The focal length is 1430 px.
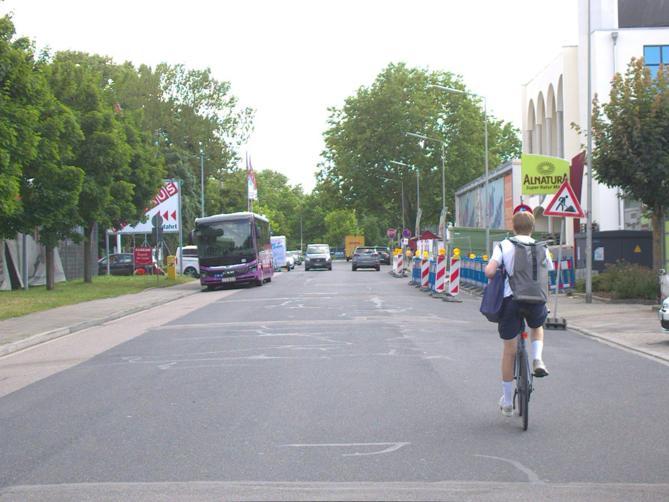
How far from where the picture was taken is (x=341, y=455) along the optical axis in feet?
35.5

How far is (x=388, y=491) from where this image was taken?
923cm

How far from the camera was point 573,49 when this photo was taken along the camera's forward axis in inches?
2962

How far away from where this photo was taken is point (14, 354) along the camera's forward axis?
24957mm

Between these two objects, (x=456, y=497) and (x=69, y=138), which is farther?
(x=69, y=138)

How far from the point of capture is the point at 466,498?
29.6ft

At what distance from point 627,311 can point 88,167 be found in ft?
83.8

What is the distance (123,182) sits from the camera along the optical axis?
53541 mm

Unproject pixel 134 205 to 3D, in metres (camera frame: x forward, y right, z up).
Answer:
(55.84, -7.80, 1.76)

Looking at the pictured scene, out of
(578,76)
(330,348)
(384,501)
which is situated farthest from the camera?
(578,76)

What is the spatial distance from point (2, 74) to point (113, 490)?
90.1 feet

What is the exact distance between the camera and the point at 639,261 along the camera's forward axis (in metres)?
47.7

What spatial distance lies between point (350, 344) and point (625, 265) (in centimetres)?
2092

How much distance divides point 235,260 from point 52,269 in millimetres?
8083

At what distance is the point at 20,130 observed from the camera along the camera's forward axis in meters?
35.0

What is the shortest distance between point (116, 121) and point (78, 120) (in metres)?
7.24

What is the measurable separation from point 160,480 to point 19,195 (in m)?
26.3

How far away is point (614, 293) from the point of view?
41968 millimetres

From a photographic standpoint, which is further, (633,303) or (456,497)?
(633,303)

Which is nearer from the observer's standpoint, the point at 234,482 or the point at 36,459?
the point at 234,482

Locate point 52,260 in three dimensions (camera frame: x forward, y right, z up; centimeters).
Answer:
(6148, -1211, -40)

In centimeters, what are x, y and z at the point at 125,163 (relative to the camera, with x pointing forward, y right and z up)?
(5333, -779, 325)

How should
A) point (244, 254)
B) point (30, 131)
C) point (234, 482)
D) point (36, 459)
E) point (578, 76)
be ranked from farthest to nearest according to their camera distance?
1. point (578, 76)
2. point (244, 254)
3. point (30, 131)
4. point (36, 459)
5. point (234, 482)
